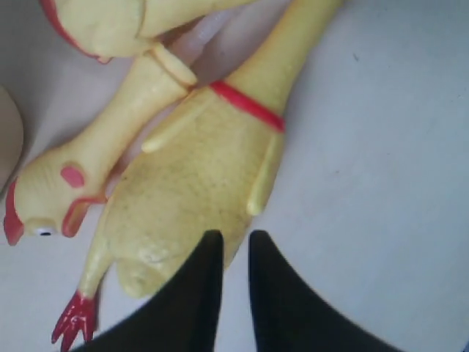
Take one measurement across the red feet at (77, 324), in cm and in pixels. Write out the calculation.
Physical span ≈ 2.6 cm
Edge pixels: (61, 316), (93, 332)
Span in the image = √((93 − 61)² + (332 − 316)²) = 36 px
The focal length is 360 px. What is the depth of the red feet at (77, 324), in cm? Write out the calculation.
Distance from the camera = focal length × physical span ÷ span in the image = 360 × 2.6 ÷ 36 = 26.0 cm
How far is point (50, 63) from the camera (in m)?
0.252
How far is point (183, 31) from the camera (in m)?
0.244
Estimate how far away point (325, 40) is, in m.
0.242
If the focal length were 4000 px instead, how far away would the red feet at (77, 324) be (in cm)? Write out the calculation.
Distance from the camera = focal length × physical span ÷ span in the image = 4000 × 2.6 ÷ 36 = 288.9 cm
